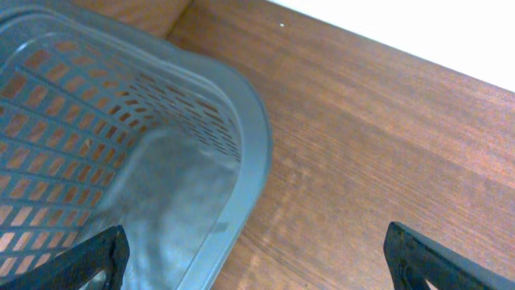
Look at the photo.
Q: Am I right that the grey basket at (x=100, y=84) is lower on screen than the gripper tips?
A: No.
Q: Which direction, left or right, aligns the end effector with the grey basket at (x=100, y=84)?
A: It's left for the grey basket at (x=100, y=84).
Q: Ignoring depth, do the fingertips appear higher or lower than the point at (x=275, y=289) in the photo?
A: The fingertips are higher in the photo.
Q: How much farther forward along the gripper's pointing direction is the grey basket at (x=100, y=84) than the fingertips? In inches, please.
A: 10.8 in more.
